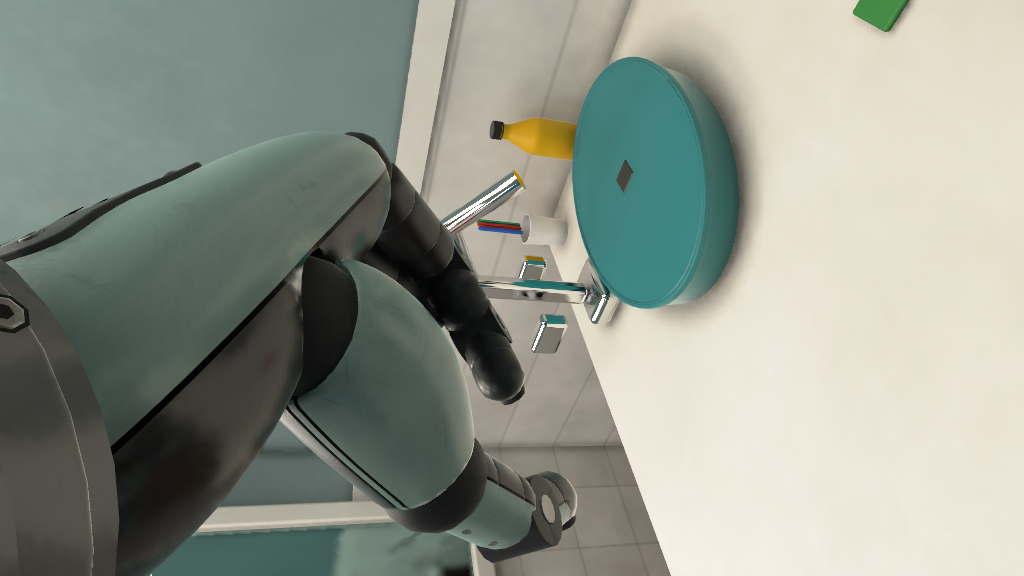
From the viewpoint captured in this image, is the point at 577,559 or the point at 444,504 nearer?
the point at 444,504

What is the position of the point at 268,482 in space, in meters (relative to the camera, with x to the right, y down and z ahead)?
(-0.718, 0.573, 1.727)

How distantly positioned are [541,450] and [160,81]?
1557 mm

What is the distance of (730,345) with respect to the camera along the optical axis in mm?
754

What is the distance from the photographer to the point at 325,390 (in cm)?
8.7

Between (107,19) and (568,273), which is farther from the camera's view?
(568,273)

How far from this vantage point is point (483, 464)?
0.12 m

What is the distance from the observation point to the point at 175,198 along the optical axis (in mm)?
79

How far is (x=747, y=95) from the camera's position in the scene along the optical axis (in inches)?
29.73

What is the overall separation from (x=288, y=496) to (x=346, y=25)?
132.2cm

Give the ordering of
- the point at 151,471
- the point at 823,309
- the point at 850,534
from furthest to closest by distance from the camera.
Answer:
the point at 823,309, the point at 850,534, the point at 151,471

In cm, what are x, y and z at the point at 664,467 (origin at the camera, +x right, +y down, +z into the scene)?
(22.8, 26.8, 87.6)

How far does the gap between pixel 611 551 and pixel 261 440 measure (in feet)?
6.43

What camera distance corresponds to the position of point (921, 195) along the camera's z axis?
1.716ft

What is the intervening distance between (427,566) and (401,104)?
1232 millimetres

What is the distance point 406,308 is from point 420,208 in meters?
0.06

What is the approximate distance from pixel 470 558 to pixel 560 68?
1331 millimetres

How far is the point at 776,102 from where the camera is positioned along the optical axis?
27.72 inches

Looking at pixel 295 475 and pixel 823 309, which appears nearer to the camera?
pixel 823 309

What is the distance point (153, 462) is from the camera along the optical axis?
5.8cm

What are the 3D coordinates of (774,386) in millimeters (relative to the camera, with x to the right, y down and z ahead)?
(303, 114, 676)

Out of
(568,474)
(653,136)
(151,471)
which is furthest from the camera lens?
(568,474)

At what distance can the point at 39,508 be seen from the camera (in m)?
0.04
